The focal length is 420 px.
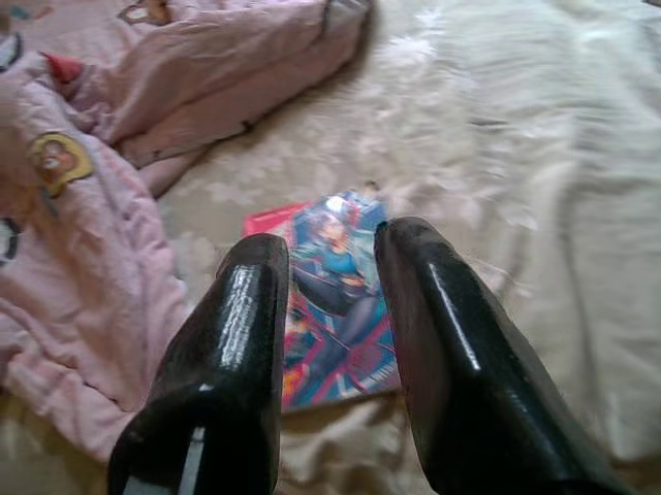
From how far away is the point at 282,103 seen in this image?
52.2 cm

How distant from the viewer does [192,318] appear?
0.212 feet

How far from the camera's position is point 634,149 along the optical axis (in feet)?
1.277

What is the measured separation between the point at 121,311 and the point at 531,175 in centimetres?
38.9

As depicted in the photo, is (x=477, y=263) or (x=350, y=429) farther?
(x=477, y=263)

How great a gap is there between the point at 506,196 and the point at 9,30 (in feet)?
2.800

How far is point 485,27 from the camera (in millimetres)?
544

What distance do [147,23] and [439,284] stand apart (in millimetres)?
798

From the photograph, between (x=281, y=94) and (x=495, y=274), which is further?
(x=281, y=94)

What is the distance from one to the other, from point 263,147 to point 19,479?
37.8cm

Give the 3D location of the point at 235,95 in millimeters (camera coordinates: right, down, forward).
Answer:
(-112, -176, 489)

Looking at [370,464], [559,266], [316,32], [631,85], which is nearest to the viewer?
[370,464]

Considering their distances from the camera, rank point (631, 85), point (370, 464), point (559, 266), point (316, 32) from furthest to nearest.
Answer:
1. point (316, 32)
2. point (631, 85)
3. point (559, 266)
4. point (370, 464)

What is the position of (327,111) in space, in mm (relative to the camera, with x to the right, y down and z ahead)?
(-2, -161, 504)

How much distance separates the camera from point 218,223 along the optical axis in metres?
0.425

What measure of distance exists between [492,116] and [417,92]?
9.6 centimetres

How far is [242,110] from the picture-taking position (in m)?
0.496

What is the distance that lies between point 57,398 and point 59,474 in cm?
5.8

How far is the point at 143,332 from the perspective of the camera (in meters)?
0.331

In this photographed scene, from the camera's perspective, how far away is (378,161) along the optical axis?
17.38 inches

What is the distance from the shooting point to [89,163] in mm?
390

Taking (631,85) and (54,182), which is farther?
(631,85)

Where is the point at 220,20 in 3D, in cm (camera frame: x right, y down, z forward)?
(-12.6, -25.8, 47.1)
